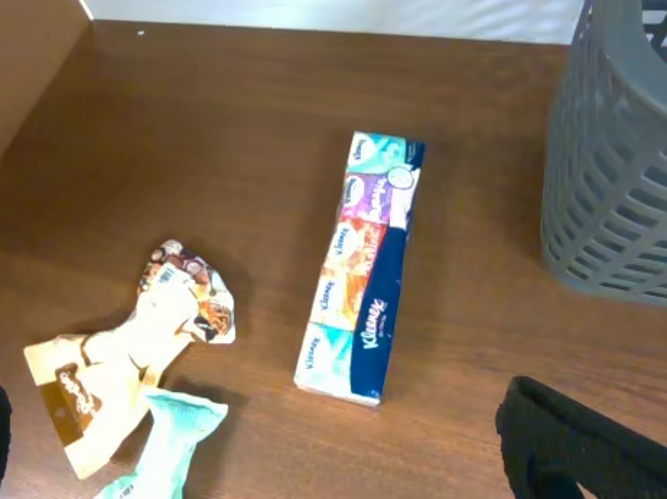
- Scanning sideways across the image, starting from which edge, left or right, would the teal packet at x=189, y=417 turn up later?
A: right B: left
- A
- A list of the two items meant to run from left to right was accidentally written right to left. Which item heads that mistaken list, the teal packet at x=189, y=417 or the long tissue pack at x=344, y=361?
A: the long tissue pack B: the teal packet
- A
